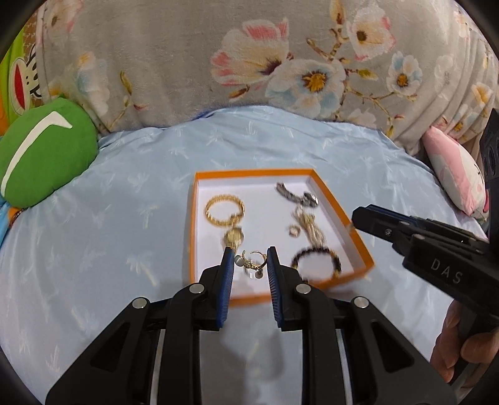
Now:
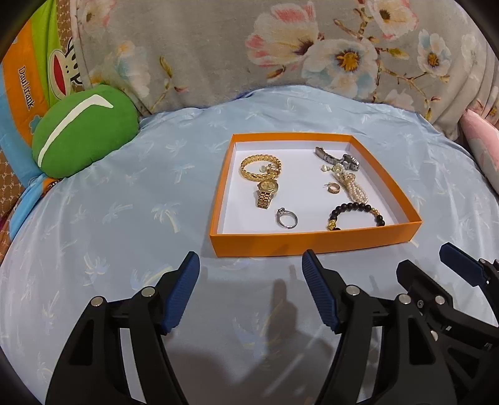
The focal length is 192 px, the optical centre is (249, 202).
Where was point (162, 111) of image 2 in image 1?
[120, 130]
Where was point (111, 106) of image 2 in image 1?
[70, 126]
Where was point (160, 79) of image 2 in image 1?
[120, 95]
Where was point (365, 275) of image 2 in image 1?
hidden
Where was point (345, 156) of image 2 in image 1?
[305, 194]
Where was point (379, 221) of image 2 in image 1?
[336, 263]
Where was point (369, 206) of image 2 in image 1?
[327, 249]
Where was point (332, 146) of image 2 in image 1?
[293, 180]
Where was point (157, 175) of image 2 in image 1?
[123, 216]
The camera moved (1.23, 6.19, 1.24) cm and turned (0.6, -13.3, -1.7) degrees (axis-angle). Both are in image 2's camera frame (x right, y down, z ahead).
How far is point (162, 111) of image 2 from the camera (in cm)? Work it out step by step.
Same point in image 1: (120, 130)
Lens distortion: too large to triangulate
Depth by eye ≈ 47.8 cm
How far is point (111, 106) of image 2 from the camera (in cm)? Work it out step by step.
Same point in image 1: (70, 126)
Lens distortion: too large to triangulate
Depth by eye ≈ 37.8 cm
